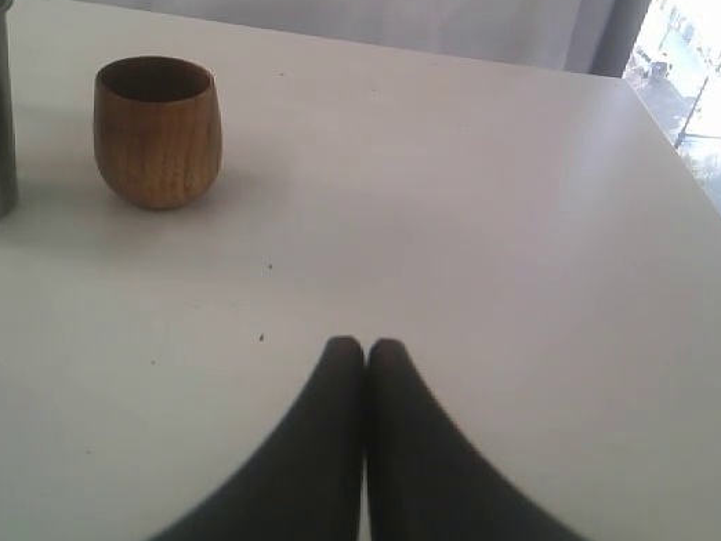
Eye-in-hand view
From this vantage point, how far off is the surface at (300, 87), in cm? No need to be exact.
~63 cm
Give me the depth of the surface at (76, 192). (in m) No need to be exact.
~0.45 m
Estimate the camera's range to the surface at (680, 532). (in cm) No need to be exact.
~32 cm
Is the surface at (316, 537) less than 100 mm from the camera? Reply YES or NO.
YES
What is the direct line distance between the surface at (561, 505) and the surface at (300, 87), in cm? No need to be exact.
~45 cm
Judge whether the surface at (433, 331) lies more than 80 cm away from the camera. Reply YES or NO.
NO
